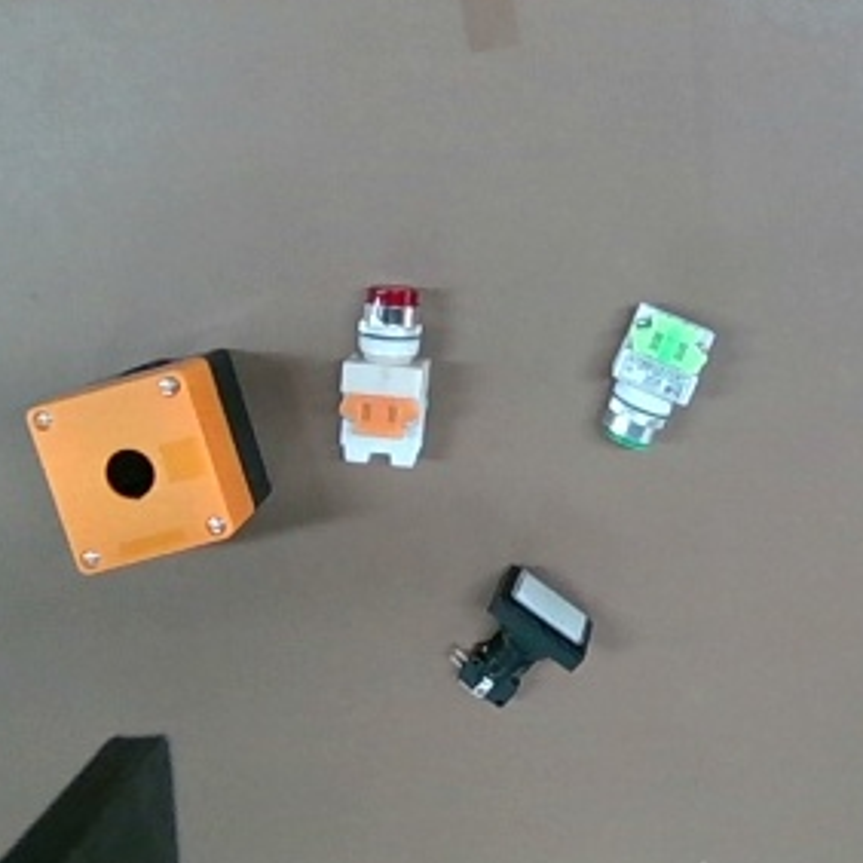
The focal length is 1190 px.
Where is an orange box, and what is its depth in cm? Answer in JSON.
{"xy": [151, 457], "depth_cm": 50.6}
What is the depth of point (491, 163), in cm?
55.4
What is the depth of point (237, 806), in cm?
59.6
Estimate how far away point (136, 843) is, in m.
0.138
